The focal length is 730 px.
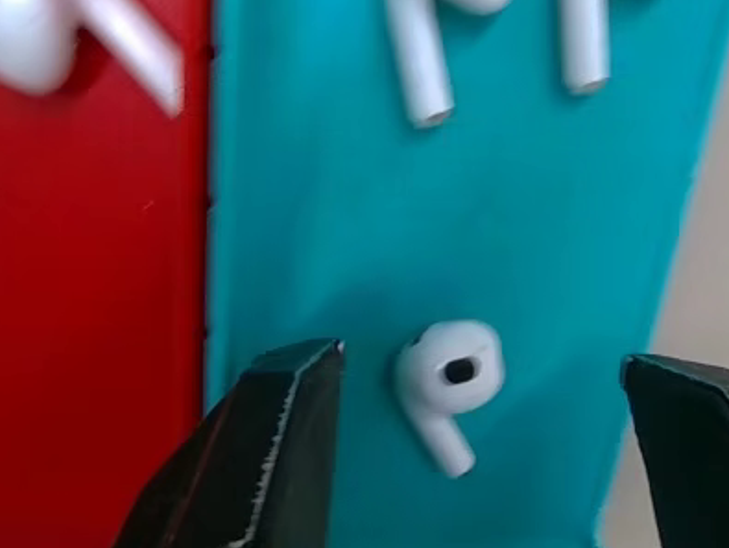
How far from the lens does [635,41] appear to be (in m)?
0.106

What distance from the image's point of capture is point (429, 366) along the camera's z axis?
0.111 meters

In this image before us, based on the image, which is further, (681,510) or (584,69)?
(584,69)

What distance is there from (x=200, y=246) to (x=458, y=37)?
47 millimetres

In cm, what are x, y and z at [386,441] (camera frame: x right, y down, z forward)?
(0.4, 2.8, 12.1)

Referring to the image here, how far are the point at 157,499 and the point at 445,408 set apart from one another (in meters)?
0.056

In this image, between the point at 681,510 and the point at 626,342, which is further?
the point at 626,342

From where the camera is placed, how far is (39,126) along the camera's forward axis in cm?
10.7

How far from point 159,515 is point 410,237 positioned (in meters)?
0.061

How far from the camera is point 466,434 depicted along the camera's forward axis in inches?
4.74

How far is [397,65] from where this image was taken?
0.345ft

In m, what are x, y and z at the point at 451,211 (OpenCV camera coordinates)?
(0.014, -0.009, 0.112)

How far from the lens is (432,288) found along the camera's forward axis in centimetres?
11.5

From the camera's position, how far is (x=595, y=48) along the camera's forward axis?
0.338ft

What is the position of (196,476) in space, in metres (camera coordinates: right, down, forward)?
(-0.015, 0.019, 0.067)

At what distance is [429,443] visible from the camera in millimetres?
119

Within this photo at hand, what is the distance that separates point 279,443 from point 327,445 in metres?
0.024

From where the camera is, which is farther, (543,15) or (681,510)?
(543,15)

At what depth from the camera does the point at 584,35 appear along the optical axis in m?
0.103

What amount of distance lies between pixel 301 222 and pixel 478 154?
28 mm

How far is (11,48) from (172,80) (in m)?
0.019
